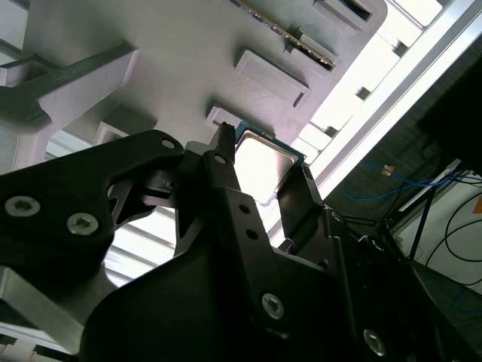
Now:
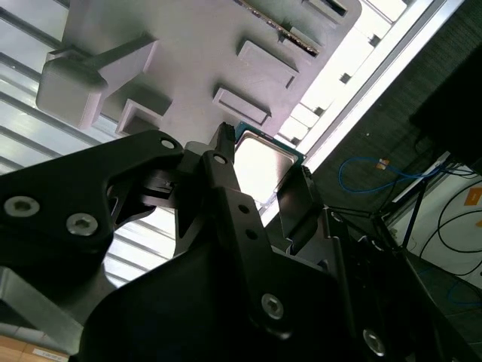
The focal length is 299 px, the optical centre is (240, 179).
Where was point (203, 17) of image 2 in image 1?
[193, 22]
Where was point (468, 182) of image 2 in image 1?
[477, 190]
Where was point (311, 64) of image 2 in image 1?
[324, 78]
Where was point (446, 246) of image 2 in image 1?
[454, 255]
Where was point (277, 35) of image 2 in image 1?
[283, 43]
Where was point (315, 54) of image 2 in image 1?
[331, 67]
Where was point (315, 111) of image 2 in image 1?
[326, 132]
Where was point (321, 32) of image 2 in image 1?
[337, 39]
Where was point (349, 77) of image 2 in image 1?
[369, 92]
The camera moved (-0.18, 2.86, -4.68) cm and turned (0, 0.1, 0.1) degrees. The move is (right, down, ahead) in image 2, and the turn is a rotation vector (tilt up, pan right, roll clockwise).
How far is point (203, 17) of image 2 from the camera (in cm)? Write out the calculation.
Same point in image 1: (193, 22)
Lens distortion: small
With the camera's turn undone = (193, 22) rotated by (0, -0.1, -0.1) degrees = (192, 22)
Disparity in x = 192 - 203 = -11 px
Pixels from centre = 192 - 240 = -48 px
Depth = (focal length * move right - pixels from centre * move ahead) / disparity = (299 * (-0.18) - (-48) * (-4.68)) / (-11) = (-53.82 - 224.64) / (-11) = -278.46 / (-11) = 25.3 cm
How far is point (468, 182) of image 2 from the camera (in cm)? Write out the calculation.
Same point in image 1: (477, 190)
Lens distortion: small
With the camera's turn undone = (477, 190) rotated by (0, -0.1, -0.1) degrees = (476, 190)
Disparity in x = 476 - 468 = 8 px, too small to triangulate
Depth ≈ 118.1 cm
